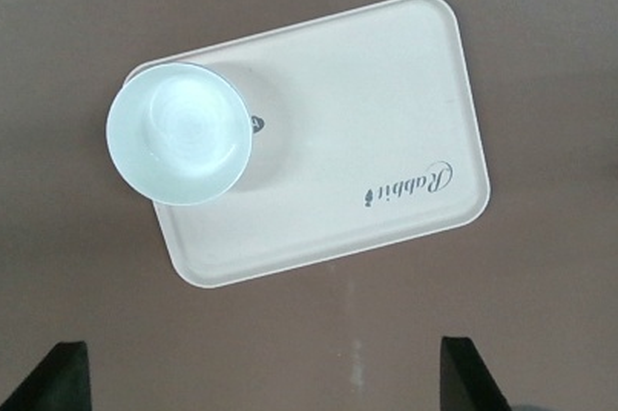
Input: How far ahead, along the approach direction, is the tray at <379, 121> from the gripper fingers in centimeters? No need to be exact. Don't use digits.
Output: Thirty-nine centimetres.
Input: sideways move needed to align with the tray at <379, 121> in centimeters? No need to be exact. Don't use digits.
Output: Eight centimetres right.
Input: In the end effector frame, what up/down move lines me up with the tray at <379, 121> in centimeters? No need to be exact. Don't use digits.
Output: Three centimetres up.
